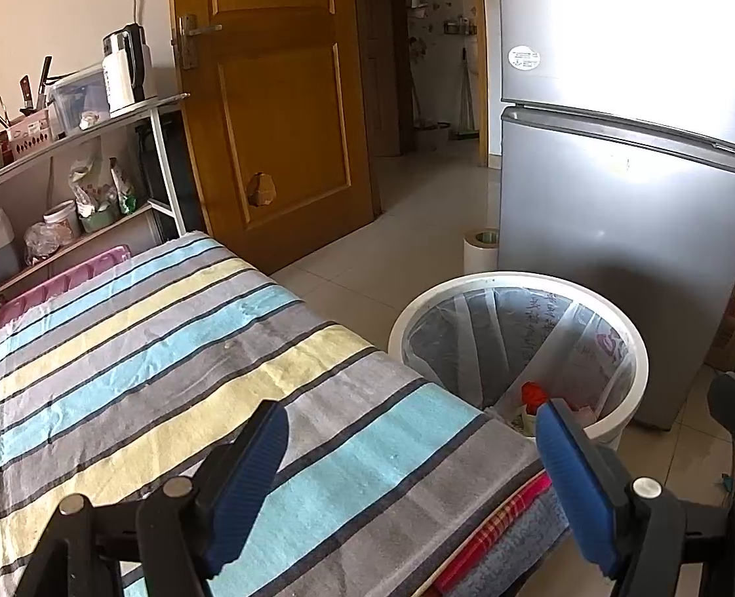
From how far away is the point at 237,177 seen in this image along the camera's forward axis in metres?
1.28

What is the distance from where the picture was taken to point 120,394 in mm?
283

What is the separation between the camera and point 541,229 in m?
0.69

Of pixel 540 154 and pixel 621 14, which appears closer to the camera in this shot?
pixel 621 14

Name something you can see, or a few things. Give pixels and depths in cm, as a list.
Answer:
- striped tablecloth (153, 371): 30.5 cm
- white round trash bin (633, 345): 31.3 cm

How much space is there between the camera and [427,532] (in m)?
0.17

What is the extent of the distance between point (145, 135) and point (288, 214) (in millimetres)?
642

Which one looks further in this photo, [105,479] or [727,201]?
[727,201]

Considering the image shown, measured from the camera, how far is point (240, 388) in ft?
0.91

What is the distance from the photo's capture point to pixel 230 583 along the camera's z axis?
155 mm

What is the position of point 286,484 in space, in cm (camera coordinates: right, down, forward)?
(-4.8, 10.4, 20.7)

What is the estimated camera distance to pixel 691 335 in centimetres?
54.5

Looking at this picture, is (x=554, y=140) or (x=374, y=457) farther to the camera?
(x=554, y=140)

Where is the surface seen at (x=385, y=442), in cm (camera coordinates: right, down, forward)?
(0.9, 8.4, 22.7)

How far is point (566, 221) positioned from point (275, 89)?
1.09 m

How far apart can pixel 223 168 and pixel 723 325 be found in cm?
155.2

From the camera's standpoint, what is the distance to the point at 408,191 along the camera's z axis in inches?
86.26

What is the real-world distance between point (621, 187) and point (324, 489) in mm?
617
